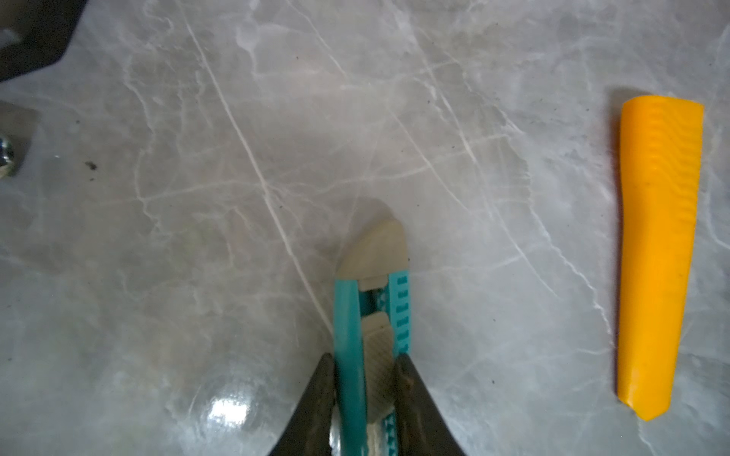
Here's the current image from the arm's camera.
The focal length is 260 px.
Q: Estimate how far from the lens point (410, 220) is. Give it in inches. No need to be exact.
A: 5 inches
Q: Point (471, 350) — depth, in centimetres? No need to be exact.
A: 12 centimetres
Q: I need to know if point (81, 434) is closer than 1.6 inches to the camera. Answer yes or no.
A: no
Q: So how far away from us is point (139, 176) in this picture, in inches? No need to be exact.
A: 4 inches
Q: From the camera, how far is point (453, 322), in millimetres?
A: 115 millimetres
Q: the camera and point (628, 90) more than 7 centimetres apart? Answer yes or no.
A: yes
